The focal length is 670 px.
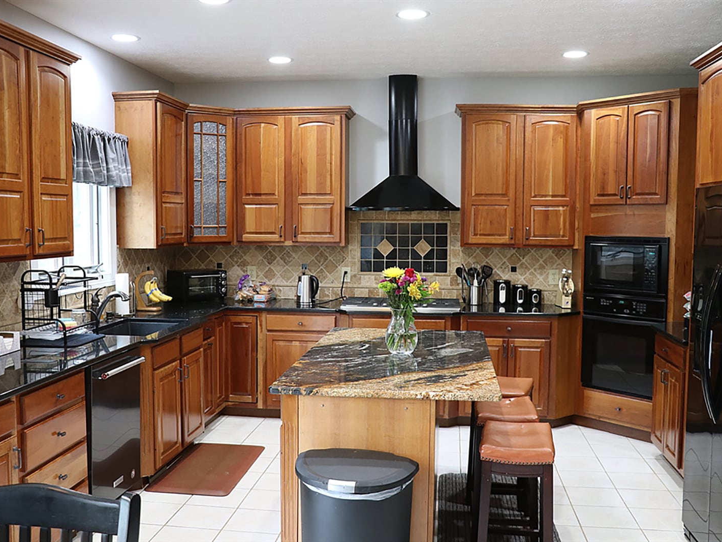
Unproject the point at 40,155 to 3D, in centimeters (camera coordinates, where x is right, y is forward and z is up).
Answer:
(-163, 339, 58)

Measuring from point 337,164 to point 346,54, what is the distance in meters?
0.93

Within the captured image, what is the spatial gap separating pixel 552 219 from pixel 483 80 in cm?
134

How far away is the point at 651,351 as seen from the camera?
4.94m

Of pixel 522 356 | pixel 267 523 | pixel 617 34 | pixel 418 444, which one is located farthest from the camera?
pixel 522 356

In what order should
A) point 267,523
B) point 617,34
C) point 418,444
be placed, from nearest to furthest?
point 418,444, point 267,523, point 617,34

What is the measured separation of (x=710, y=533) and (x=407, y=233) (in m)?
3.42

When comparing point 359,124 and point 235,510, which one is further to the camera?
point 359,124

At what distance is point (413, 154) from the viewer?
5.62m

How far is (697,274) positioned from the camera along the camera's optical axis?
10.7 feet

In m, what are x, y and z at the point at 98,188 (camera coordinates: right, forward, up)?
(-1.88, 4.78, 0.59)

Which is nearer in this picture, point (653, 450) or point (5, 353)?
point (5, 353)

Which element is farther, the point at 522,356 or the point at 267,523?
the point at 522,356

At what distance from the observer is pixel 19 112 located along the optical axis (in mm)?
3216

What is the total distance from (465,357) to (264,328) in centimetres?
237

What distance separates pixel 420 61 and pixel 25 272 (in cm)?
314

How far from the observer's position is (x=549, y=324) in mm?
5174

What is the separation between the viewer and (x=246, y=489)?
401cm

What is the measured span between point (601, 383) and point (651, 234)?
3.92ft

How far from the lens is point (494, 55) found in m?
4.89

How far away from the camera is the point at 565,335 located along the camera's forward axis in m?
5.23

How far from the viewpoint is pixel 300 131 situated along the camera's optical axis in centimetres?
550

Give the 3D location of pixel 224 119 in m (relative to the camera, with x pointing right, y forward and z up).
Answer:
(-1.12, 5.50, 1.24)
